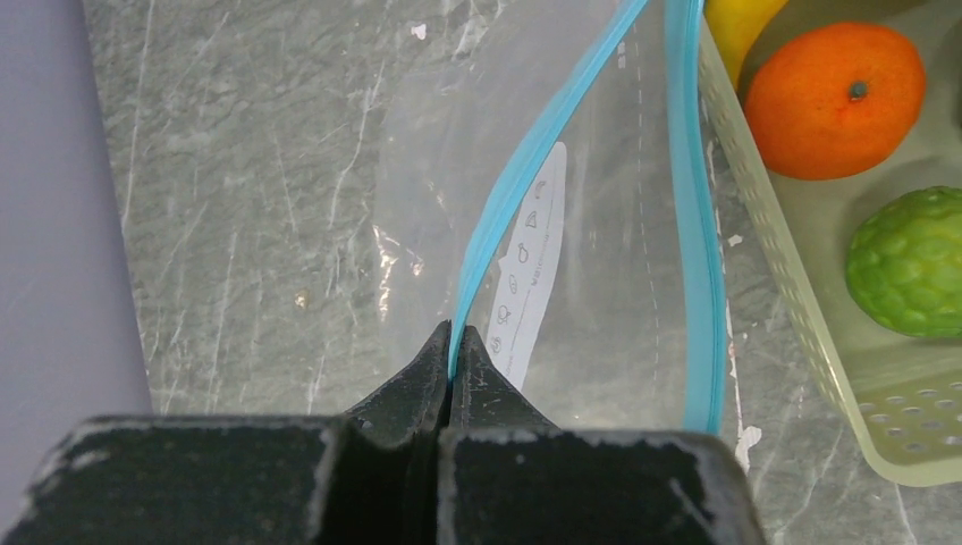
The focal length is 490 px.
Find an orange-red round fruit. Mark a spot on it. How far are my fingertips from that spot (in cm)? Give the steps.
Where the fingertips would meet: pixel (459, 333), depth ≈ 14.9 cm
Orange-red round fruit: pixel (836, 91), depth ≈ 22.2 cm
Ahead = object depth − fingertip depth = 22.2 − 14.9 = 7.3 cm
Right of the fingertips ≈ 17.0 cm
Down from the fingertips ≈ -10.2 cm
Total distance = √(ahead² + right² + down²) = √(7.3² + 17.0² + (-10.2)²) = 21.1 cm
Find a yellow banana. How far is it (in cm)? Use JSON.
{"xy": [740, 28], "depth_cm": 24.7}
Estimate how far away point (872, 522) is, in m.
0.30
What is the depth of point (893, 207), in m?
0.25
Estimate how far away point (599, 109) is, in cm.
32.1
